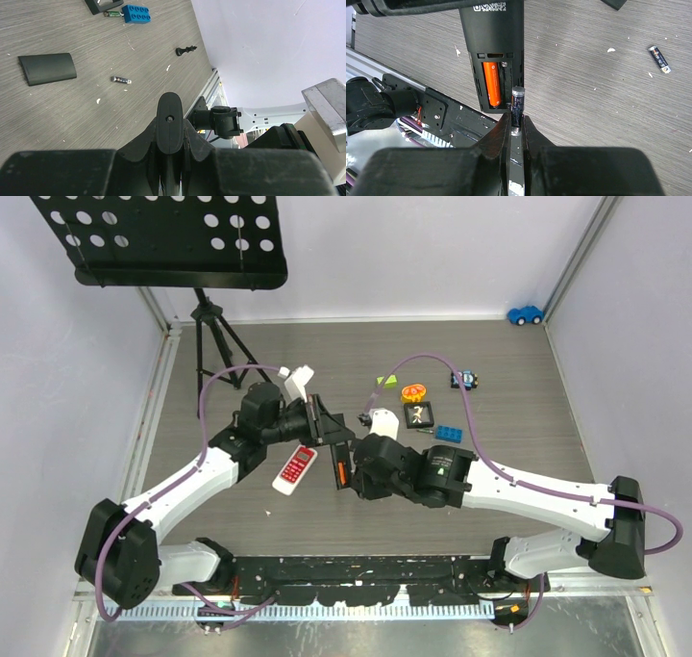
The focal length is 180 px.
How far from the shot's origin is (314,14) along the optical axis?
52.8cm

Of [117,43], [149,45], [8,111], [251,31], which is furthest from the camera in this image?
[251,31]

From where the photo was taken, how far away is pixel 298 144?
159 millimetres

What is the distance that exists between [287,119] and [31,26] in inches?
21.14

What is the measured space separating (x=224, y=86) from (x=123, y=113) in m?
0.56

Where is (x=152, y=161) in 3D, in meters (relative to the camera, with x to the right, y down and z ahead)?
(-0.009, 0.027, 0.075)

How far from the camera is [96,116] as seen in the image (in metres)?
0.30

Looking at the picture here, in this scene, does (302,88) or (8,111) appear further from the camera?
(302,88)

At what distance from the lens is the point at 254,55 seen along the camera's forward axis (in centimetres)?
66.7

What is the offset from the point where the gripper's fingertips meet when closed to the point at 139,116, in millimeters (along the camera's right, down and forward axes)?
(-70, 21, 238)

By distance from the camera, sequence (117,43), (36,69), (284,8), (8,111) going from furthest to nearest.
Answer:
(284,8)
(117,43)
(36,69)
(8,111)

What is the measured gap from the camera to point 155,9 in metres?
0.46

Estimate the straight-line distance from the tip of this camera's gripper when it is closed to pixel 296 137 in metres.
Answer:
0.12

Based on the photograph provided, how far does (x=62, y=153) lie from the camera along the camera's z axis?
0.03 meters

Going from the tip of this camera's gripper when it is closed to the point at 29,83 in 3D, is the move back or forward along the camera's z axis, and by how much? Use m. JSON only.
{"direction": "forward", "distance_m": 0.077}

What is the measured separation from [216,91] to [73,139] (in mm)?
599

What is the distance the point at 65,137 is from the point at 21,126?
0.06 m

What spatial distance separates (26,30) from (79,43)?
0.07 m

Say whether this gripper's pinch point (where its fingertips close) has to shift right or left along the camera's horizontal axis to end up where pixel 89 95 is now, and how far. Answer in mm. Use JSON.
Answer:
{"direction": "left", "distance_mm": 138}

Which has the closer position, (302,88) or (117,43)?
(117,43)

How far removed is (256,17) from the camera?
596 millimetres

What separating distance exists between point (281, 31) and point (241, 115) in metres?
0.35

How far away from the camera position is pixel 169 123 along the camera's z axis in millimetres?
92

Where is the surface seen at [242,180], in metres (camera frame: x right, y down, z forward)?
(0.012, 0.014, 0.031)

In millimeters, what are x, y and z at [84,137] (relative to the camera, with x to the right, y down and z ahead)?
(-143, 62, 284)

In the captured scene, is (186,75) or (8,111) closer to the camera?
(8,111)

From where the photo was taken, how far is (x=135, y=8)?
1.223 ft
